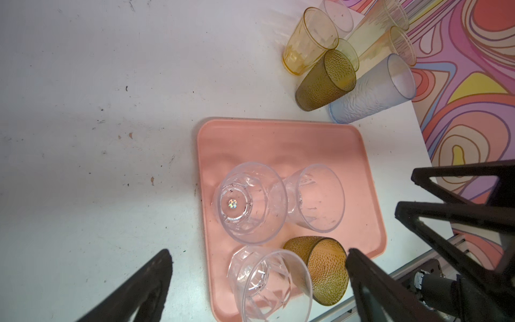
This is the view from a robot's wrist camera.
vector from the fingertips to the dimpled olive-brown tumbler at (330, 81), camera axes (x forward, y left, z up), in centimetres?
20.7, -12.0, 17.1
